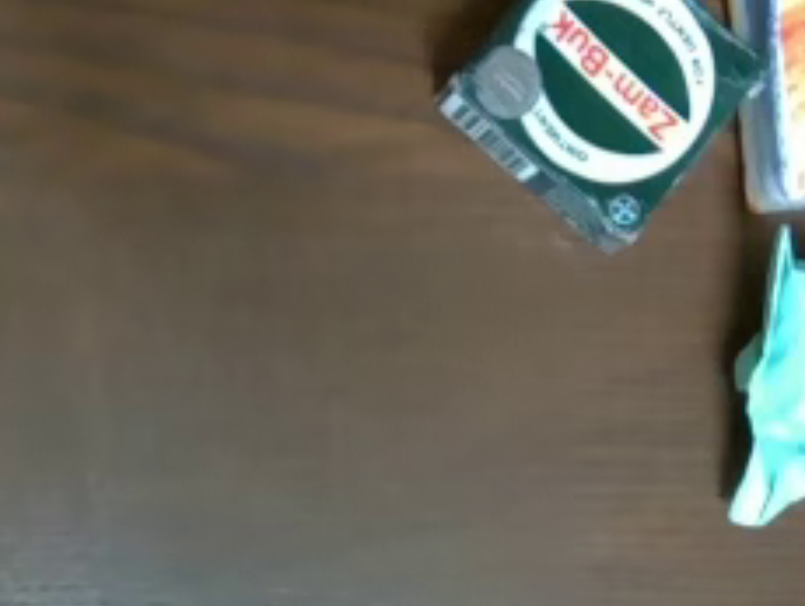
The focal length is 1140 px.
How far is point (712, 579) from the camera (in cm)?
33.5
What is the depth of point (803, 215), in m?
0.333
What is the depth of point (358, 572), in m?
0.319
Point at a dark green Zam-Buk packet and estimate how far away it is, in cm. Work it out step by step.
Location: (610, 78)
Endpoints: (518, 6), (694, 162)
Size in the image = sqrt((694 - 518)**2 + (162 - 6)**2) = 235 px
Physical size ~ 6.2 cm
Distance from the camera = focal length * physical size / size in the image = 1140 * 6.2 / 235 = 30.1 cm
